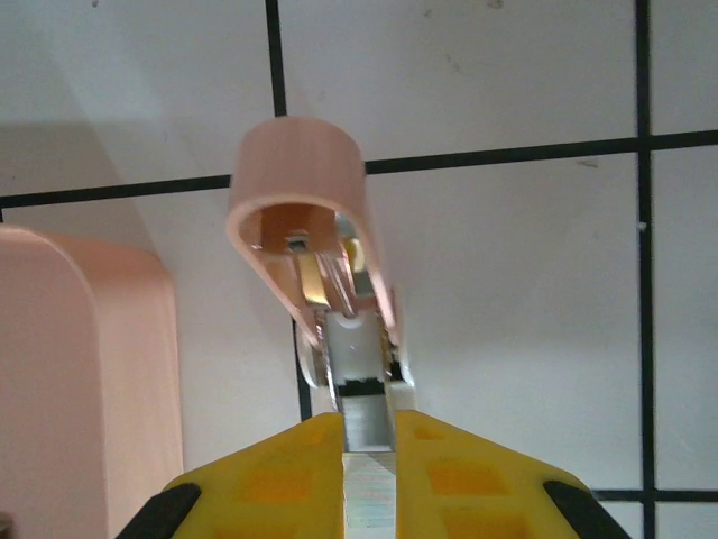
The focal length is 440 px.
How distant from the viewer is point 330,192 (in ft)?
0.207

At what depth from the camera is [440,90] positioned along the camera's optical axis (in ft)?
0.407

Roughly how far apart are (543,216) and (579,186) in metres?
0.012

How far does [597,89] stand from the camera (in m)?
0.119

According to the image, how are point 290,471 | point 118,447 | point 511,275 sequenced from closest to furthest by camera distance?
point 290,471 → point 118,447 → point 511,275

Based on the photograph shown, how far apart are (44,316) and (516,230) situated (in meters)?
0.152

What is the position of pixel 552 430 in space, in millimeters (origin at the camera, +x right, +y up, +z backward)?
(57, -46, -129)

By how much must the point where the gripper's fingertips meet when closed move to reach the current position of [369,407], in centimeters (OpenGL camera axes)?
(0.1, -0.1, -2.4)

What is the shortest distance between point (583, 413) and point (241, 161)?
4.64 inches

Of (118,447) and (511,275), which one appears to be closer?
(118,447)

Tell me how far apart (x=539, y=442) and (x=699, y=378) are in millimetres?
47

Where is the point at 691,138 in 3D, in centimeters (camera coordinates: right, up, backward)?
(8.9, 3.6, -11.7)

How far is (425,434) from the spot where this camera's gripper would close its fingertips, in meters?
0.018

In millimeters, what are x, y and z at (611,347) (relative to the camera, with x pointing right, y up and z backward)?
(72, -21, -125)

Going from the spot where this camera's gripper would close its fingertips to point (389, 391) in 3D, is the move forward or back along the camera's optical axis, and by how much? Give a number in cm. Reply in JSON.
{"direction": "forward", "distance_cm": 2.4}

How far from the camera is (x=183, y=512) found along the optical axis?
0.188ft

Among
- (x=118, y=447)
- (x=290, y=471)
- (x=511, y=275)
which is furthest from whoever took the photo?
(x=511, y=275)

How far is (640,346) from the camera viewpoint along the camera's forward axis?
12.4 cm

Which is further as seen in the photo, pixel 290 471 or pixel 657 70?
pixel 657 70

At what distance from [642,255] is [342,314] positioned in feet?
0.278

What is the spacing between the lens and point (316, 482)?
2.51 inches

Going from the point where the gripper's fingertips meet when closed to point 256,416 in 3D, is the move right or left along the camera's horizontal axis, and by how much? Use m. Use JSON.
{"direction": "left", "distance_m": 0.035}

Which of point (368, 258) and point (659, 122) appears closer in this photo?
point (368, 258)

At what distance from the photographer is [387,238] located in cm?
13.0

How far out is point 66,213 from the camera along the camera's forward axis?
14.2 centimetres

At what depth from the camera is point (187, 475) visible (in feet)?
0.219
